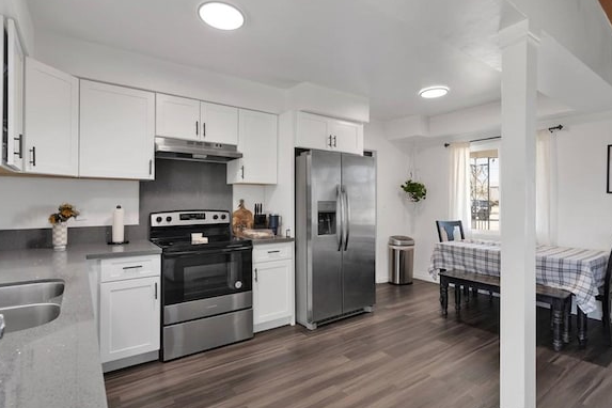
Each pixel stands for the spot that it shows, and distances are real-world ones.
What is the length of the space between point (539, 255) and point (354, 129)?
2316 mm

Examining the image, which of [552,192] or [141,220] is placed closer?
[141,220]

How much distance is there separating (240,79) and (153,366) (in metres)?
2.66

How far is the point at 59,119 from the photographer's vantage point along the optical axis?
7.89 feet

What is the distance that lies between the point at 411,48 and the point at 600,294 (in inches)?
112

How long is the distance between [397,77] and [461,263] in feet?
7.09

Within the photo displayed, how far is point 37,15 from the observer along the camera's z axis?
2228mm

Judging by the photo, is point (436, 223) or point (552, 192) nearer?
point (552, 192)

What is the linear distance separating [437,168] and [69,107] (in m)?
4.77

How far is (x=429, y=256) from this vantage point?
17.4 ft

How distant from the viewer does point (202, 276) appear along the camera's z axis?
290 cm

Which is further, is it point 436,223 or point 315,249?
point 436,223

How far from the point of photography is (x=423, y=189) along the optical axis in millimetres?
5304

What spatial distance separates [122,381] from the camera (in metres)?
2.43

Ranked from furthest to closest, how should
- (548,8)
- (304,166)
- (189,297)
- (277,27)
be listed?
(304,166) → (189,297) → (277,27) → (548,8)

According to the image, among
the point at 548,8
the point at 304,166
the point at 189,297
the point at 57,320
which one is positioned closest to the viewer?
the point at 57,320

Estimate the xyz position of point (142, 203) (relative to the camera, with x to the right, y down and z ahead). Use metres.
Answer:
(-1.53, -0.01, 3.16)

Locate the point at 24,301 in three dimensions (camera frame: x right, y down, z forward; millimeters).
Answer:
(-1423, 492, 1718)

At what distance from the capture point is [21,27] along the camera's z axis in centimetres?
192

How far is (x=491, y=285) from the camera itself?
325 centimetres

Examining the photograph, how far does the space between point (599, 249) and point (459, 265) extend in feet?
4.83

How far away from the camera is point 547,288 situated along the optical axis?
2.98m

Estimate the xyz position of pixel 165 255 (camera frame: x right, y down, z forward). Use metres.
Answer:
(-1.13, 0.41, 2.70)
